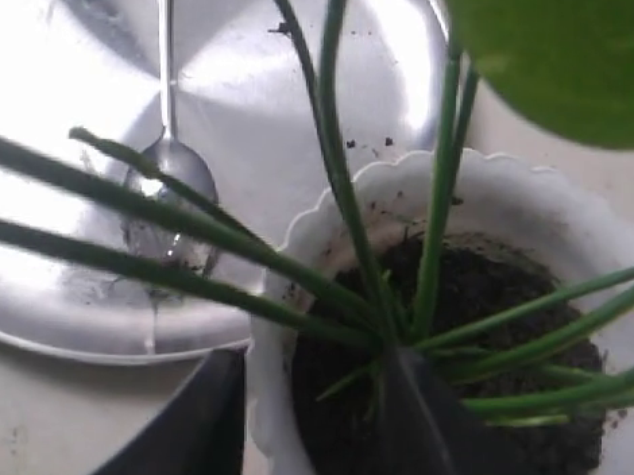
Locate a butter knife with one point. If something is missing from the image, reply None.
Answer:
None
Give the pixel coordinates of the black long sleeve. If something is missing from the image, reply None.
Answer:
None
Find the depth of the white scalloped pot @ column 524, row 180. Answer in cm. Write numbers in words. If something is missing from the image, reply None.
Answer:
twenty centimetres
